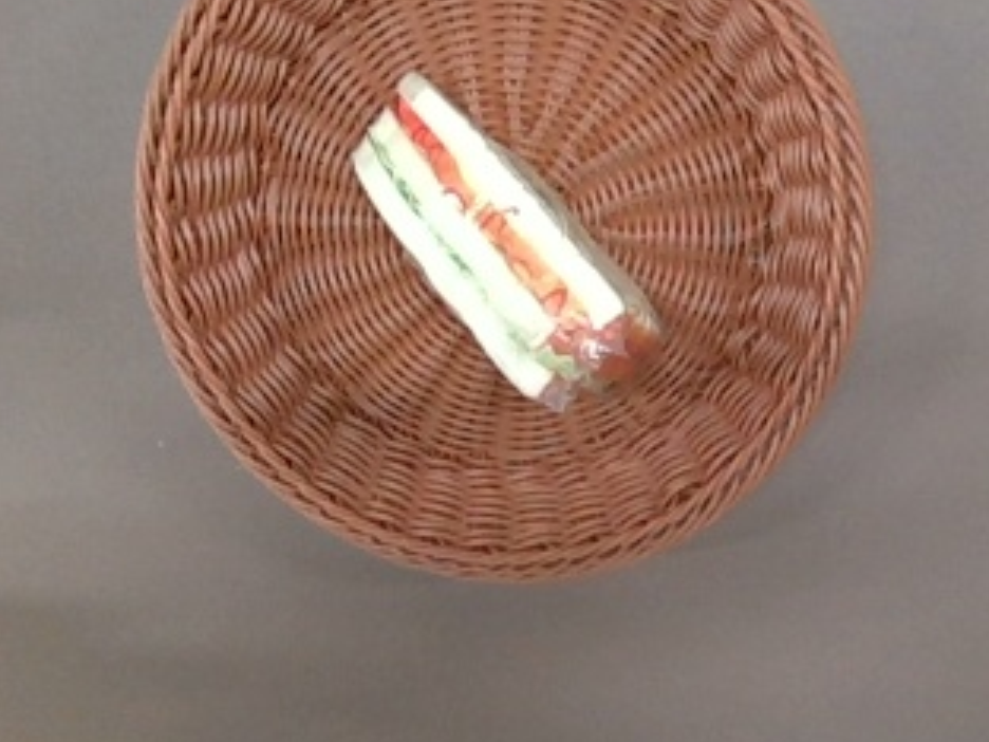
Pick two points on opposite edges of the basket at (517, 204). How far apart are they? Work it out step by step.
Physical size ≈ 28.8 cm
Opposite edges: (141, 204), (870, 204)
Apparent size = 870 - 141 = 729 px
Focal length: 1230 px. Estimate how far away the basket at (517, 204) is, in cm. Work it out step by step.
Depth = focal length × physical size / apparent size = 1230 × 28.8 / 729 = 48.6 cm
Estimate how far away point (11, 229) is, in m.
0.537
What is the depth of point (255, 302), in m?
0.533
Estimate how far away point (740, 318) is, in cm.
54.4
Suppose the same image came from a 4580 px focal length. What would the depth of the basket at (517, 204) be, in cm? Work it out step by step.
Depth = focal length × physical size / apparent size = 4580 × 28.8 / 729 = 180.9 cm
